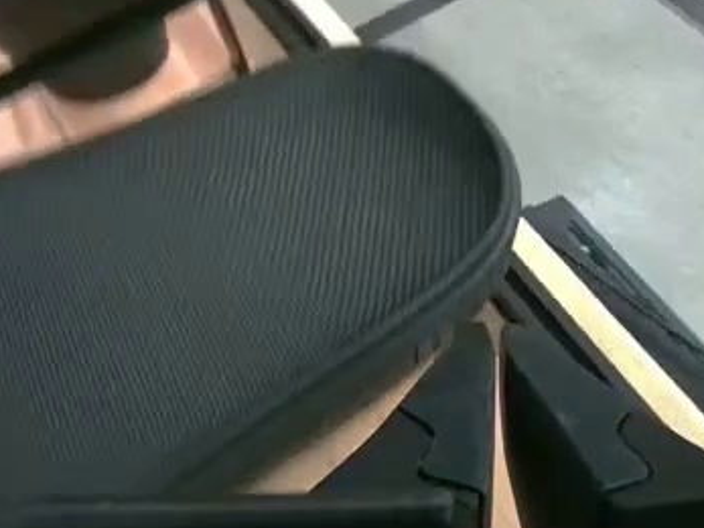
What's the range from the camera to pixel 540,486?
3.0 inches.
Find the depth of pixel 577,297.
11.9 inches.
Between pixel 506,356 and pixel 530,262, which is nearer the lens?
Pixel 506,356.
How far would I have to move to get from pixel 560,185 to pixel 264,13 in a straight line?
39.0 inches.
Estimate the camera's range to pixel 560,185.
50.8 inches.
Looking at this photo, what's the depth of pixel 264,13?
16.6 inches.
What's the z-distance of pixel 524,25 from the camera?
59.9 inches.
